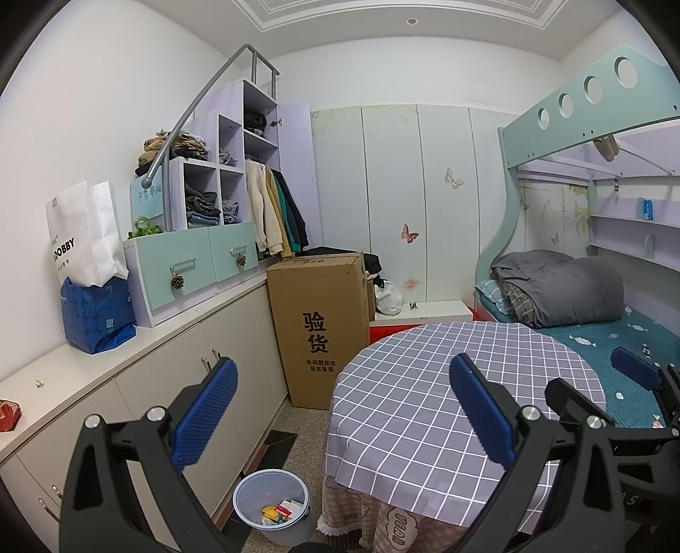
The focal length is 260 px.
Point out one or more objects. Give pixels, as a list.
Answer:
- checked round table (443, 385)

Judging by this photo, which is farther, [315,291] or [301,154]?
[301,154]

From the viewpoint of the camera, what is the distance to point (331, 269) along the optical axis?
1171 millimetres

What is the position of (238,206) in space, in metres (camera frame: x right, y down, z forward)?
(-0.570, -0.427, 1.308)

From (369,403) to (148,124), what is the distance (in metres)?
1.522

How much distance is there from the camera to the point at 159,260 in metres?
0.719

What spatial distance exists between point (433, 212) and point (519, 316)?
0.928 metres

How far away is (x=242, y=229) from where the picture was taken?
3.963 feet

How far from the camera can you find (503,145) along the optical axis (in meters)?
1.434

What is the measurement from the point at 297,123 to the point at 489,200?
1494mm

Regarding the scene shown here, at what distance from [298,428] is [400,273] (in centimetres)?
123.9

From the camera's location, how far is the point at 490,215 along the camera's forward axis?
1.630 metres

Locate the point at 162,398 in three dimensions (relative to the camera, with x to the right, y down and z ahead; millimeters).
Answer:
(-519, 329, 572)

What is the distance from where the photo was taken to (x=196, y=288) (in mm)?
904

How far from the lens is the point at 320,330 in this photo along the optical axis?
126.5 cm

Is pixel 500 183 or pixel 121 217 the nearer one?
pixel 121 217

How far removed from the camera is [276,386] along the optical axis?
1316mm

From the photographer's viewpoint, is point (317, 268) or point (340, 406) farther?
point (317, 268)
